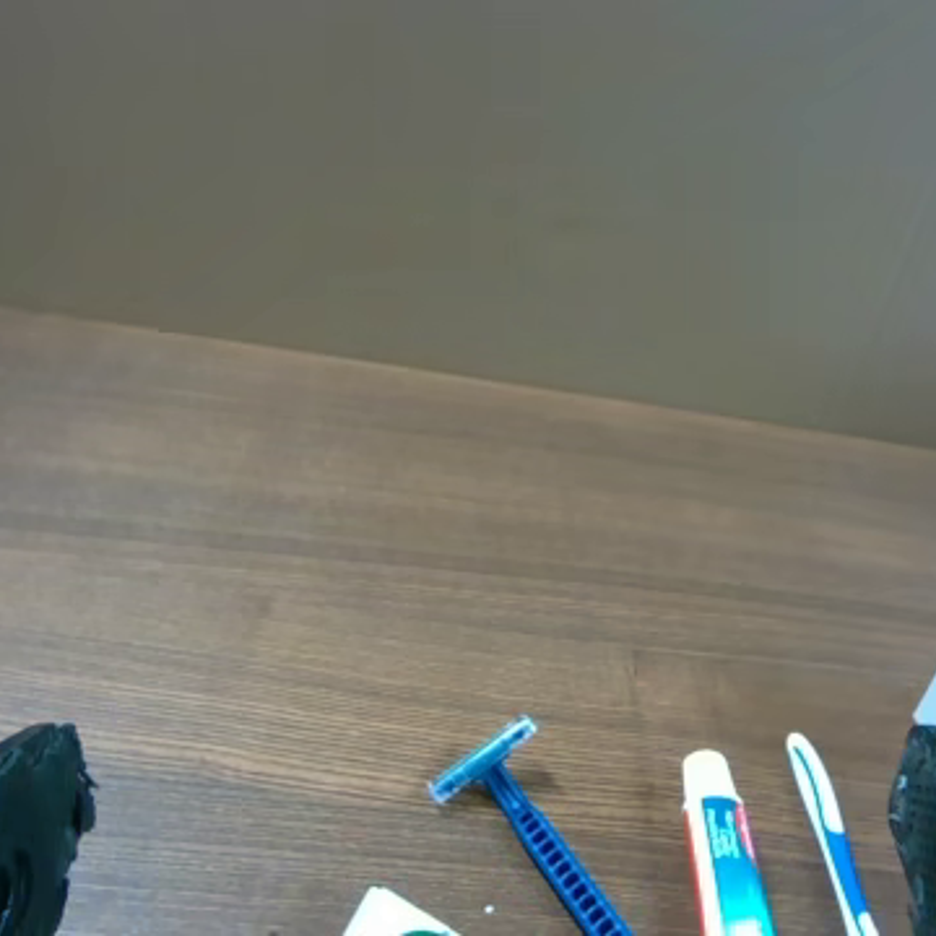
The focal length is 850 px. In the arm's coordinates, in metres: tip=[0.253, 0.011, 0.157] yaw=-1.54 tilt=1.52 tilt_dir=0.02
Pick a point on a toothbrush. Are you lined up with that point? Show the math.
Toothbrush: at (812, 778)
Where the gripper would land if it went straight down: below the picture
Gap right in the picture ≈ 0.149 m
Gap up in the picture ≈ 0.153 m
Picture right, in the arm's axes = (cos(yaw), sin(yaw)) = (cos(-1.54), sin(-1.54)) = (0.031, -1.000)
Picture up, in the arm's axes = (-sin(yaw), cos(yaw)) = (1.000, 0.031)
Move = gap right × picture right + gap up × picture up = 0.149 × (0.031, -1.000) + 0.153 × (1.000, 0.031) = (0.158, -0.144) m
New position = tip + move = (0.253, 0.011) + (0.158, -0.144) = (0.411, -0.133) m
Distance to move = √(0.158² + (-0.144)²) = 0.214 m
Lined up (within 0.02 m)? 0.214 ≥ 0.02, so no
